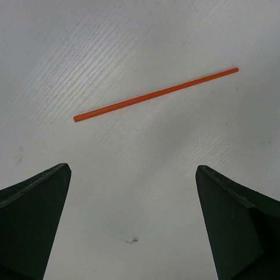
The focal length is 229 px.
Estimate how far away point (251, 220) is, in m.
0.078
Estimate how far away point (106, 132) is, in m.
0.267
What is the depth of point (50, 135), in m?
0.274
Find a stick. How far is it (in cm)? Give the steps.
Pixel: (156, 95)
Edge pixels: (73, 119), (238, 68)
Apparent size = √((238 − 73)² + (119 − 68)²) = 173 px
Real size ≈ 18.6 cm
Depth = focal length × real size / apparent size = 229 × 18.6 / 173 = 24.6 cm
